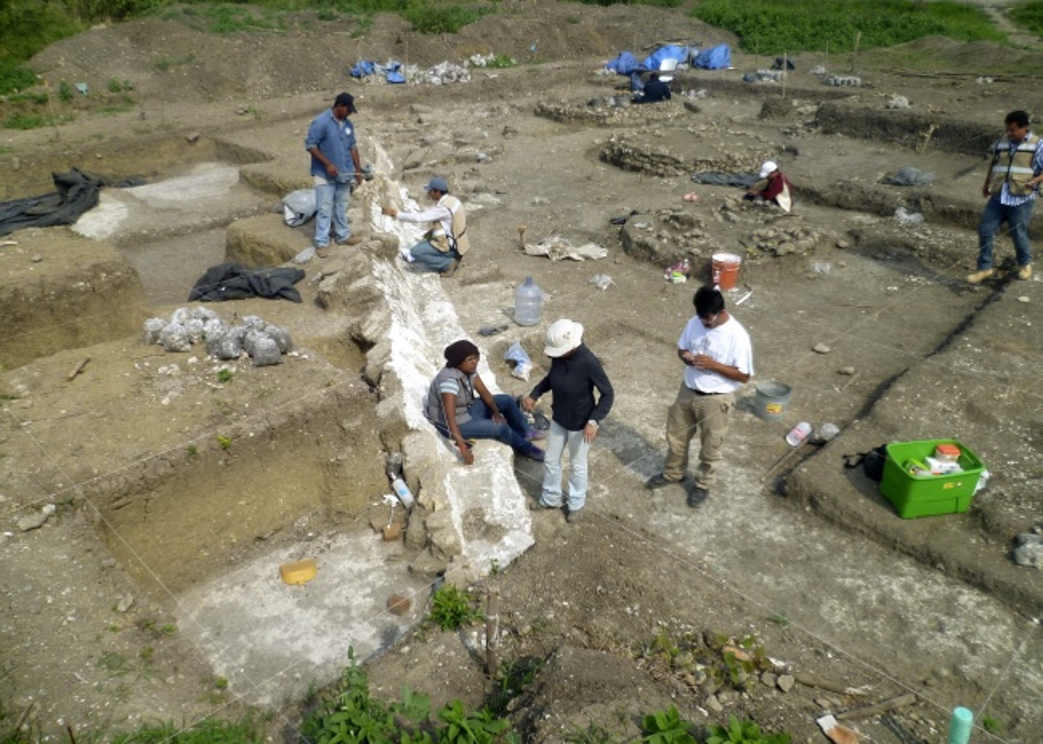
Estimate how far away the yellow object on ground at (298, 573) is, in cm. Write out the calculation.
Edges: (280, 576), (317, 568)
Actual size ≈ 28.6 cm
Apparent size = √((317 - 280)² + (576 - 568)²) = 38 px
Focal length ≈ 710 px
Distance from the camera = focal length × actual size / apparent size = 710 × 28.6 / 38 = 534.4 cm
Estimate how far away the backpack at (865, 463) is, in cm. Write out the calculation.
Edges: (843, 464), (884, 464)
Actual size ≈ 31.7 cm
Apparent size = 884 - 843 = 41 px
Distance from the camera = focal length × actual size / apparent size = 710 × 31.7 / 41 = 549.0 cm
